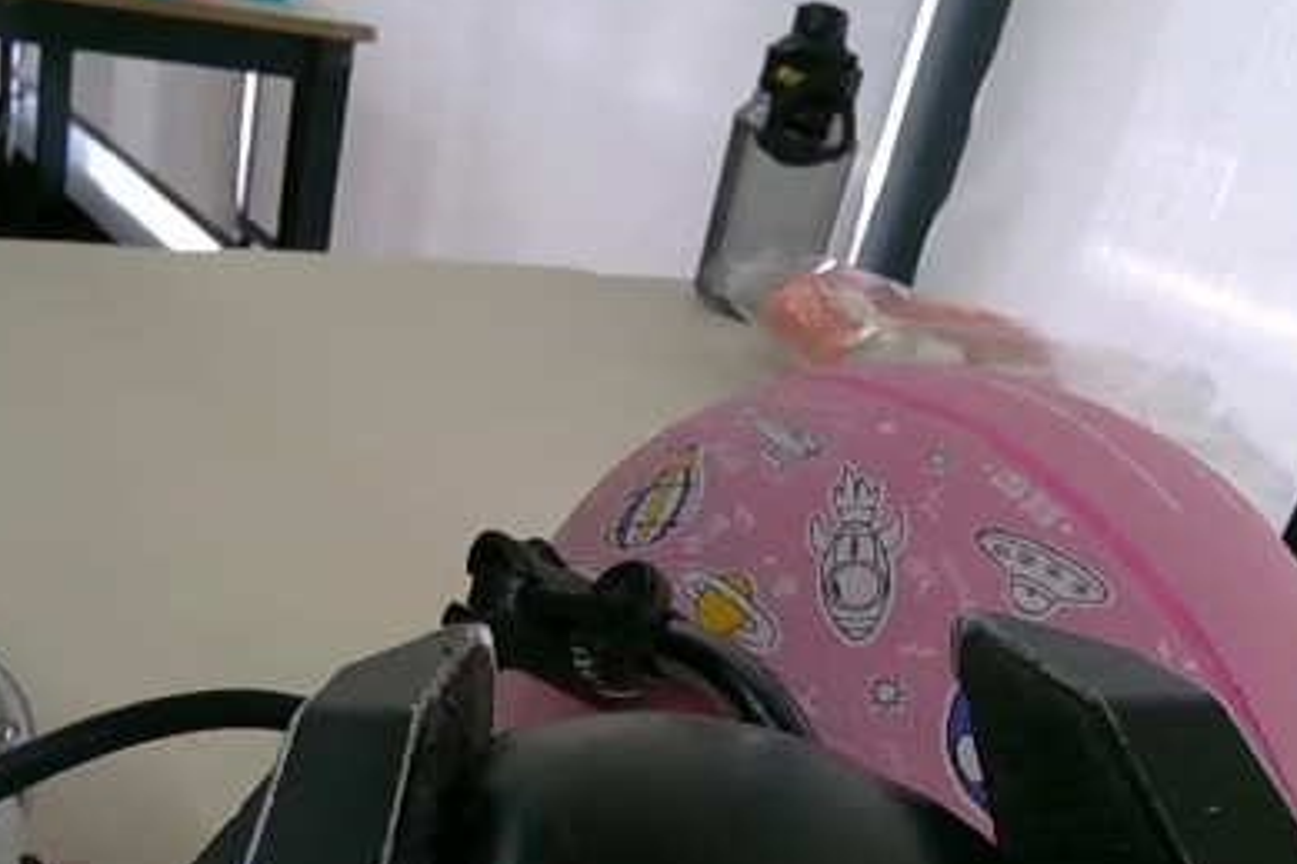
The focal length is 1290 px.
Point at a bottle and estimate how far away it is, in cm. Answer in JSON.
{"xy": [791, 135], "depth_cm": 87.2}
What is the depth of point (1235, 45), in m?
0.87
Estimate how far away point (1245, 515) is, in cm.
22.9
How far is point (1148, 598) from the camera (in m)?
0.20
